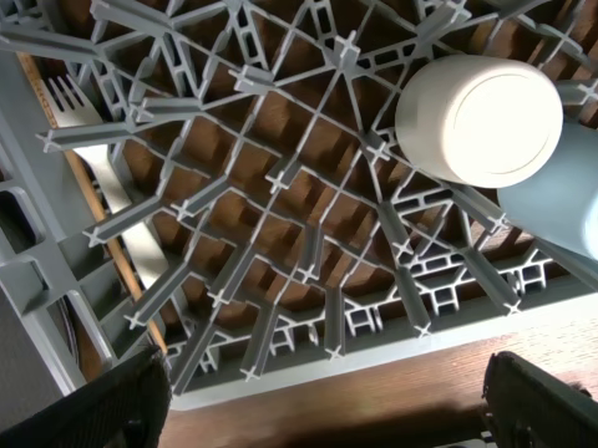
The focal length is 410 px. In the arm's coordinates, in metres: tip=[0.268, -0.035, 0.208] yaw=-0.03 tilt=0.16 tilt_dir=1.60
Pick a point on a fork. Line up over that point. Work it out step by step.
Fork: pixel (75, 112)
Going straight down, the gripper lands at: (332, 198)
Gap right in the image ≈ -0.175 m
Gap up in the image ≈ 0.057 m
Image right, in the arm's axes = (cos(yaw), sin(yaw)) = (cos(-0.03), sin(-0.03)) = (1.000, -0.030)
Image up, in the arm's axes = (-sin(yaw), cos(yaw)) = (0.030, 1.000)
Move = gap right × image right + gap up × image up = -0.175 × (1.000, -0.030) + 0.057 × (0.030, 1.000) = (-0.173, 0.062) m
New position = tip + move = (0.268, -0.035) + (-0.173, 0.062) = (0.095, 0.027) m
Distance to move = √((-0.173)² + 0.062²) = 0.184 m
Lined up before the move (within 0.02 m)? 0.184 ≥ 0.02, so no
